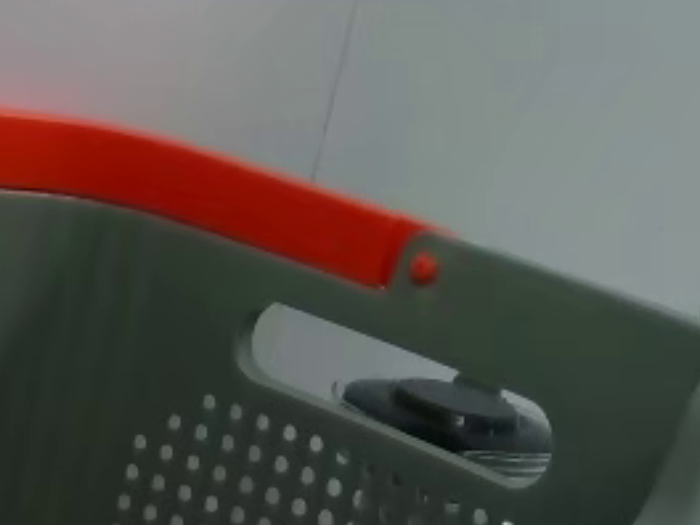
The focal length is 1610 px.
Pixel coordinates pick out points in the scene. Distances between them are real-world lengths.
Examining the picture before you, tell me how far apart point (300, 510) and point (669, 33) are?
16.41 inches

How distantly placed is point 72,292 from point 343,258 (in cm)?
8.8

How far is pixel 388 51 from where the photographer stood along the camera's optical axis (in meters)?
0.639

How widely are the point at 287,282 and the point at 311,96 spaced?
127 millimetres

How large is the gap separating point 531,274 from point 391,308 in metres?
0.048

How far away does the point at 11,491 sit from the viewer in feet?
1.719

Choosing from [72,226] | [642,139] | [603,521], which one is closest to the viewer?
[603,521]

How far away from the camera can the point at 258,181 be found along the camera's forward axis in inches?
19.97

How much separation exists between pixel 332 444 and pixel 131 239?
0.092 meters

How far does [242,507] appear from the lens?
507 millimetres

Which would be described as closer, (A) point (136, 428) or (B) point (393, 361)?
(A) point (136, 428)

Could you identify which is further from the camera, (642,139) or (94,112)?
(642,139)

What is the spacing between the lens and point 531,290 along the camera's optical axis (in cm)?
45.8

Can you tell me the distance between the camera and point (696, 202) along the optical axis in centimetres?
90.3

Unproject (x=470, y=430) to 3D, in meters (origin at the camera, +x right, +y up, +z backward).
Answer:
(0.042, -0.059, -0.563)

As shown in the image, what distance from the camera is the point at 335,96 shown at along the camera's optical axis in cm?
62.0

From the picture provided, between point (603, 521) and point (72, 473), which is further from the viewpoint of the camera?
point (72, 473)

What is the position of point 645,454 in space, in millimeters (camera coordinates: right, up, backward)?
(80, -52, -434)

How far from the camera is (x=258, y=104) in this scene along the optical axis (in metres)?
0.586

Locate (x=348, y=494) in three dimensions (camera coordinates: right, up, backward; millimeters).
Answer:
(0, -70, -490)

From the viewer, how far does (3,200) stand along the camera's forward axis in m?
0.496

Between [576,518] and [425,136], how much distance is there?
264 millimetres

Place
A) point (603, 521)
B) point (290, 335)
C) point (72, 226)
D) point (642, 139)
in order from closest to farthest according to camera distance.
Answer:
point (603, 521)
point (72, 226)
point (290, 335)
point (642, 139)
